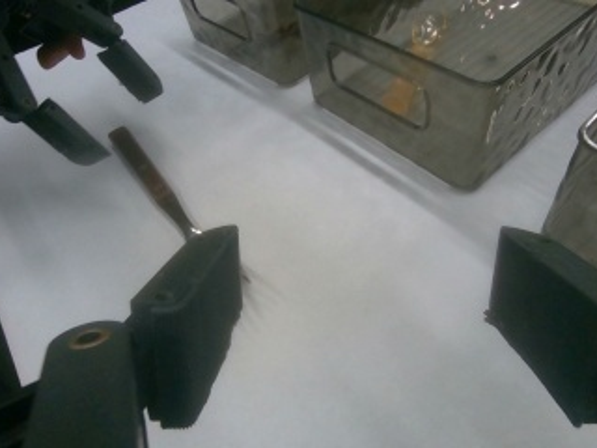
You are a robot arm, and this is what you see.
Please tell me the depth of the fork seen at <150, 178> as seen from the camera. -> Roughly 29.1 cm.
What's the camera depth reading for the spot at pixel <517, 155>? -> Roughly 25.0 cm.
For this image, determine the depth of the spot at pixel <333, 277>. -> Roughly 22.1 cm.
